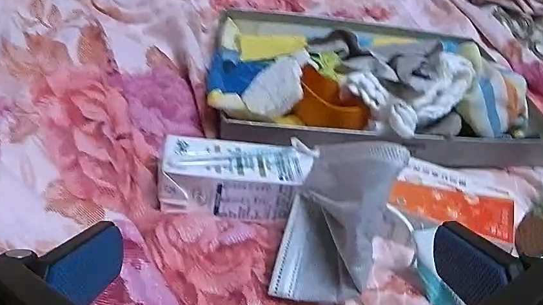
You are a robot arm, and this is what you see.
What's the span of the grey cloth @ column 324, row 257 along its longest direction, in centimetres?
9.5 centimetres

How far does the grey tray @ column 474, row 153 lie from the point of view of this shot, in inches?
16.5 inches

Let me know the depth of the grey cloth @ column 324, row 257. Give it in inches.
10.5 inches

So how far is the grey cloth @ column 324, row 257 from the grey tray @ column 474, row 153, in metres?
0.221 metres

